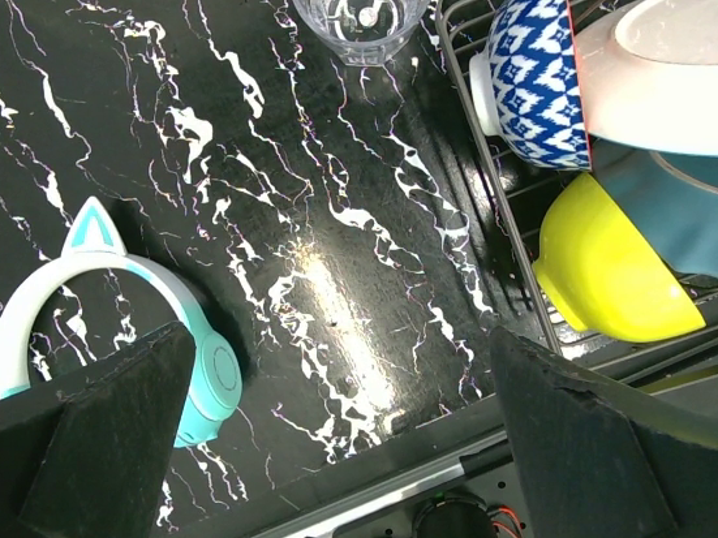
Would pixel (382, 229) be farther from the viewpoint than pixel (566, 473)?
yes
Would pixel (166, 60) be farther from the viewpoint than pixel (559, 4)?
yes
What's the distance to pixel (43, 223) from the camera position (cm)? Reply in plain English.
The depth of pixel (43, 223) is 40.1 centimetres.
